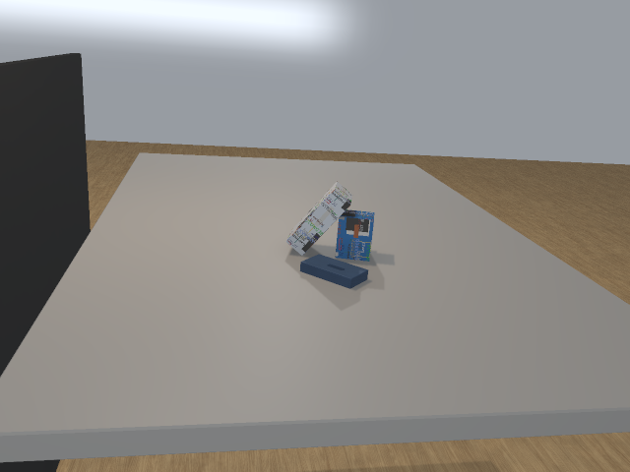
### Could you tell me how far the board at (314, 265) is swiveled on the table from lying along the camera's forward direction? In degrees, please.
~56 degrees

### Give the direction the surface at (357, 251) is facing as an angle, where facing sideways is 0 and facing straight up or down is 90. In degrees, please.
~0 degrees

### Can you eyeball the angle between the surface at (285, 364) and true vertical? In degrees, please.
~90 degrees

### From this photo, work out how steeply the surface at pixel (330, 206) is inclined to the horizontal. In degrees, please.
~90 degrees

